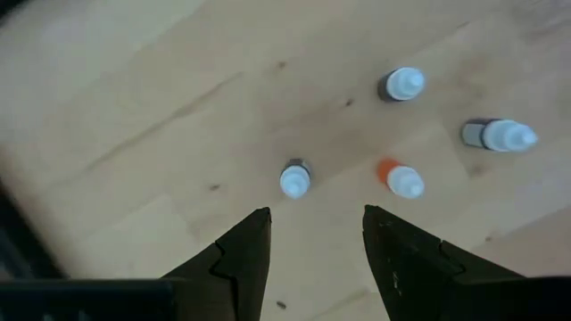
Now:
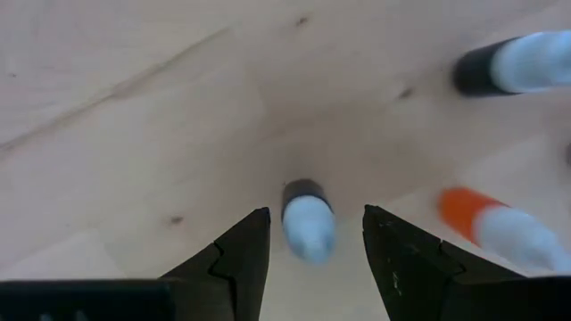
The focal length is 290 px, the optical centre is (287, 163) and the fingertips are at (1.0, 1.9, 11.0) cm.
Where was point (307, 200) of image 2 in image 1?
[294, 169]
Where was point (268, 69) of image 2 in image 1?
[265, 94]
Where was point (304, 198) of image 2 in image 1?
[292, 168]
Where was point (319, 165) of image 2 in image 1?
[302, 149]
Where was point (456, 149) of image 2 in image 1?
[384, 135]
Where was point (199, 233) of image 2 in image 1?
[231, 195]
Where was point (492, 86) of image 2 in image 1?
[387, 97]
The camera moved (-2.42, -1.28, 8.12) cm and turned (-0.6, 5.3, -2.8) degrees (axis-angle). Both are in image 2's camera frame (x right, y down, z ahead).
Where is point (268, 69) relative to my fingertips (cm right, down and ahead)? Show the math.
Match in image 1: (265, 94)
Lens distortion: small
Corrected for the turn = (265, 94) rotated by (0.6, -5.3, 2.8) degrees = (241, 88)
Parallax in x = 241 - 268 = -27 px
Pixels from centre = 241 - 287 = -46 px
Depth = (focal length * move right - pixels from centre * move ahead) / parallax = (290 * (-2.42) - (-46) * 8.12) / (-27) = (-701.8 - (-373.52)) / (-27) = -328.28 / (-27) = 12.2 cm
Right of the camera = (x - centre x) * depth / focal length = (268 - 287) * 12.2 / 290 = -0.8 cm
Down from the camera = (y - centre y) * depth / focal length = (69 - 163) * 12.2 / 290 = -4.0 cm
Offset = (right, down, depth) - fingertips = (-0.8, -4.0, 12.2) - (1.0, 1.9, 11.0) = (-1.8, -5.9, 1.2) cm
Between the fingers? no
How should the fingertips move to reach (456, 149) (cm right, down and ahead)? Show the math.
Match in image 1: (384, 135)
Lens distortion: small
Corrected for the turn = (384, 135) rotated by (0.6, -5.3, 2.8) degrees = (356, 137)
Parallax in x = 356 - 456 = -100 px
Pixels from centre = 356 - 287 = 69 px
Depth = (focal length * move right - pixels from centre * move ahead) / parallax = (290 * (-2.42) - 69 * 8.12) / (-100) = (-701.8 - 560.28) / (-100) = -1262.08 / (-100) = 12.6 cm
Right of the camera = (x - centre x) * depth / focal length = (456 - 287) * 12.6 / 290 = 7.3 cm
Down from the camera = (y - centre y) * depth / focal length = (149 - 163) * 12.6 / 290 = -0.6 cm
Offset = (right, down, depth) - fingertips = (7.3, -0.6, 12.6) - (1.0, 1.9, 11.0) = (6.3, -2.5, 1.6) cm
Between the fingers? no
